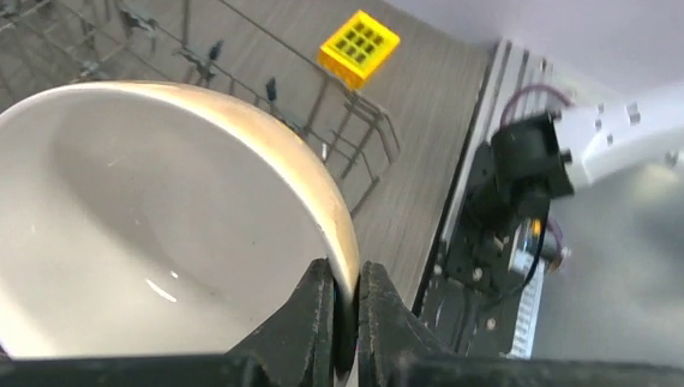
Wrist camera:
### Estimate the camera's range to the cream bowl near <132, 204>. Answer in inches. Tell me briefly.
Relative to the camera, the cream bowl near <132, 204> sits at a depth of 7.3 inches.

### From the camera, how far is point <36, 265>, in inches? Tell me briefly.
In this image, the depth of point <36, 265> is roughly 6.7 inches.

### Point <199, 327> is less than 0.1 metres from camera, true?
No

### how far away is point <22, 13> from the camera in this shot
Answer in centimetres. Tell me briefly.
In camera coordinates, point <22, 13> has a depth of 55.8 centimetres.

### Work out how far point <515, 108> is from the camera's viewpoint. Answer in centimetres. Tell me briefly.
Point <515, 108> has a depth from the camera of 70.9 centimetres.

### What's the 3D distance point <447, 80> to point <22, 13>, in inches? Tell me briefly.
Straight-line distance, point <447, 80> to point <22, 13>: 19.9 inches.

